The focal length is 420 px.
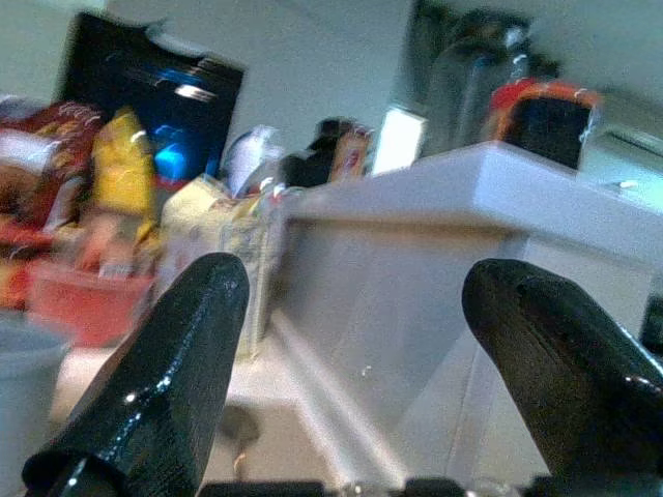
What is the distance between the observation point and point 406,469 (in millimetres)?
268

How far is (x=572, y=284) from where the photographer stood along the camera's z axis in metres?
0.077

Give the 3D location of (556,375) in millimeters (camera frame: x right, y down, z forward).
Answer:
(37, 22, 70)

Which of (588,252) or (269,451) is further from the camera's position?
(269,451)

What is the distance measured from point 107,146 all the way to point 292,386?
391 millimetres

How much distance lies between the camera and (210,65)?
745mm

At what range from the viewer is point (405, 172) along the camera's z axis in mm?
294

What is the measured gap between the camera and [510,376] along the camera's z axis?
3.38 inches

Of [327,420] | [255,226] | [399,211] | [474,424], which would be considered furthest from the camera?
[255,226]

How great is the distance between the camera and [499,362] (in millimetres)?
90

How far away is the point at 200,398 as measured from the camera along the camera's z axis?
6.9 centimetres

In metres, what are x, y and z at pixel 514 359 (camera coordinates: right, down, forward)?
(0.036, 0.023, 0.083)

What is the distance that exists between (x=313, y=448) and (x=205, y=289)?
30.5cm

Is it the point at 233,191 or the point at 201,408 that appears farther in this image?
the point at 233,191

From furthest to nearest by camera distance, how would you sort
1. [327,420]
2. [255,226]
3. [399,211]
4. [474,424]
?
[255,226], [327,420], [399,211], [474,424]

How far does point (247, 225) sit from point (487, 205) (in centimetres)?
33.5

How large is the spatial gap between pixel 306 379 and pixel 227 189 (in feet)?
1.345

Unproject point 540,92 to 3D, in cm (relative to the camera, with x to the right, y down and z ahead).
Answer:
(15.4, -11.2, 31.2)

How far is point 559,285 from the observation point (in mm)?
77

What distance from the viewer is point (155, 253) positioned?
53.3 centimetres

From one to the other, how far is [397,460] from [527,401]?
0.230 m

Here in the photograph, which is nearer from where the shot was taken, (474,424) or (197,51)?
(474,424)

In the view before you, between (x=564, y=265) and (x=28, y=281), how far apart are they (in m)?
0.531
